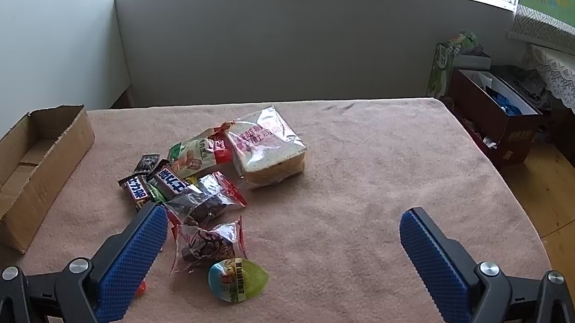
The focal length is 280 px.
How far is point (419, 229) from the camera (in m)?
0.087
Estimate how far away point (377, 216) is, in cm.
28.6
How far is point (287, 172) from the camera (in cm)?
33.5
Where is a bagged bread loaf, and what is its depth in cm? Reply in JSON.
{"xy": [268, 150], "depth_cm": 33.9}
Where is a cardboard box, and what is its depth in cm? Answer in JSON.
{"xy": [512, 134], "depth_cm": 59.1}
